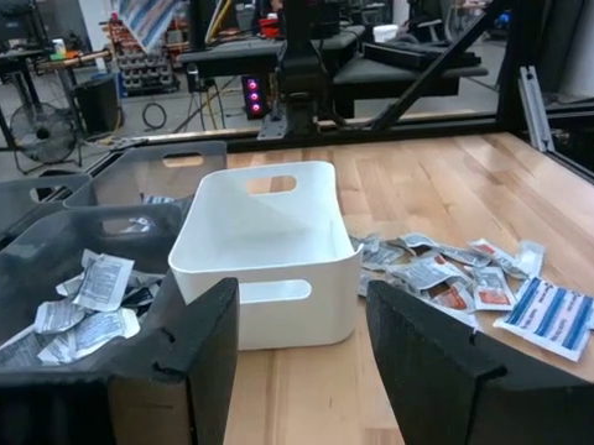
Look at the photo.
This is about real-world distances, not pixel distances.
The Euclidean distance from the point at 431,241 to the point at 516,338 measures 0.13 m.
Of the point at 524,325 and the point at 162,241, the camera is farther from the point at 162,241.
Comparing the point at 381,82 with the point at 53,140, the nearer to the camera is the point at 381,82.
The estimated depth of the point at 585,312 from the camera is 0.32 m.
